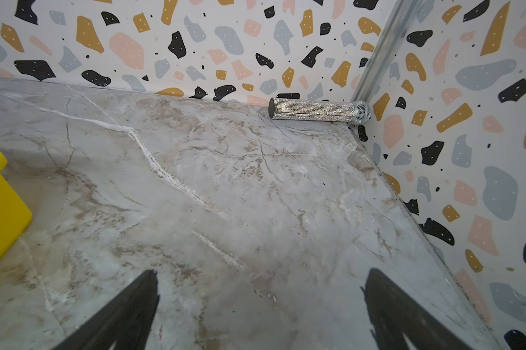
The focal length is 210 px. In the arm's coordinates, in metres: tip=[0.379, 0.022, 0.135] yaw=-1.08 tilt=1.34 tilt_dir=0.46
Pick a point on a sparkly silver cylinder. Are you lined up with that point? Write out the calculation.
Sparkly silver cylinder: pixel (353, 112)
Where the gripper would land if lowered vertically: (235, 345)
Gap right in the image ≈ 0.212 m
Gap up in the image ≈ 0.359 m
Image right, in the arm's axes = (cos(yaw), sin(yaw)) = (cos(-1.08), sin(-1.08)) = (0.471, -0.882)
Image up, in the arm's axes = (-sin(yaw), cos(yaw)) = (0.882, 0.471)
Move = gap right × image right + gap up × image up = 0.212 × (0.471, -0.882) + 0.359 × (0.882, 0.471) = (0.416, -0.018) m
Target = tip + move = (0.379, 0.022) + (0.416, -0.018) = (0.795, 0.004) m
Length of the move = √(0.416² + (-0.018)²) = 0.416 m
Lined up (within 0.02 m)? 0.416 ≥ 0.02, so no
